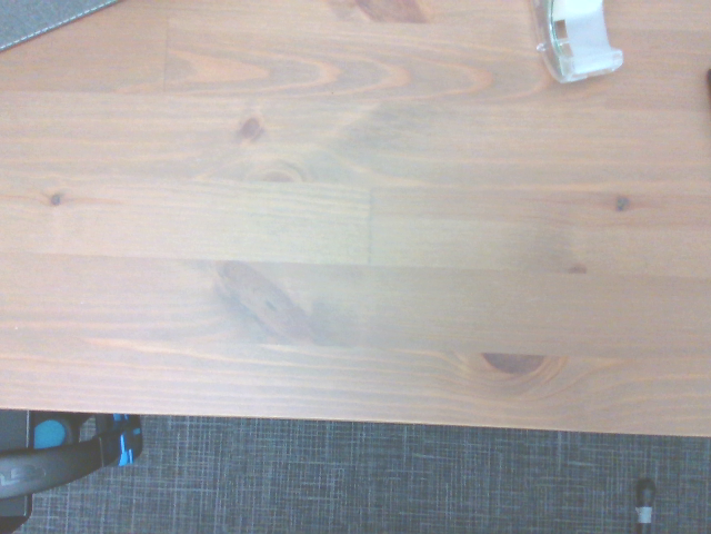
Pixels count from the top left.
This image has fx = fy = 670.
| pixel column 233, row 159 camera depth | 38cm |
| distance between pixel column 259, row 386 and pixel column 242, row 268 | 7cm |
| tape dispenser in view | Yes |
